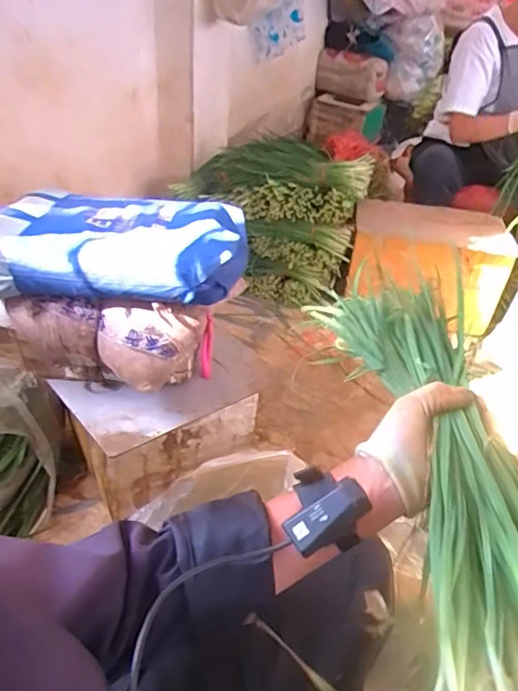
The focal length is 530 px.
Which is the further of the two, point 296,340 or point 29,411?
point 296,340

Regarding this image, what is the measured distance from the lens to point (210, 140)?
221.5cm

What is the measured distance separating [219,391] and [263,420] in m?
0.371

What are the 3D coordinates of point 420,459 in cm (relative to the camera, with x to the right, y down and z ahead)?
(14.0, 10.0, 44.4)

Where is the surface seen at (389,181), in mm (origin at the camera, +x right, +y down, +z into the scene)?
(586, -719, 2458)

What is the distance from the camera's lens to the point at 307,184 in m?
1.807

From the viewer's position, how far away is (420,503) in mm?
439

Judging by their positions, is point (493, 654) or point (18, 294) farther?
point (18, 294)

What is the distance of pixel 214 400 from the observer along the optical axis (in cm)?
104.5

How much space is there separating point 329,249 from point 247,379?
878 mm

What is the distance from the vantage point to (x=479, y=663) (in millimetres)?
325

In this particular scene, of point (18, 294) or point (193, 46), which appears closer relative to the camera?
point (18, 294)

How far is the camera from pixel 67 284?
2.872 feet

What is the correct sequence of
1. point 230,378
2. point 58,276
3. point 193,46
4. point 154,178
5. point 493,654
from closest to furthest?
point 493,654 < point 58,276 < point 230,378 < point 193,46 < point 154,178

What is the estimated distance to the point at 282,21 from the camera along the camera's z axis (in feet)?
8.015

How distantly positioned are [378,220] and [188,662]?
63.05 inches

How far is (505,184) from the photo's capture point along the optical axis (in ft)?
6.762

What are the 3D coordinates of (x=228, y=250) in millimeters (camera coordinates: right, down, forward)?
(-49, -146, 875)

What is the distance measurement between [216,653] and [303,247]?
5.034 ft

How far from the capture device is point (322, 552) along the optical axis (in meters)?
0.438

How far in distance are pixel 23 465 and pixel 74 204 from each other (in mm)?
529

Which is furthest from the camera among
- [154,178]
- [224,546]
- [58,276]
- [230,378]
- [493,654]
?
[154,178]

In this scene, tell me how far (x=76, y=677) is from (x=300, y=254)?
5.480 ft
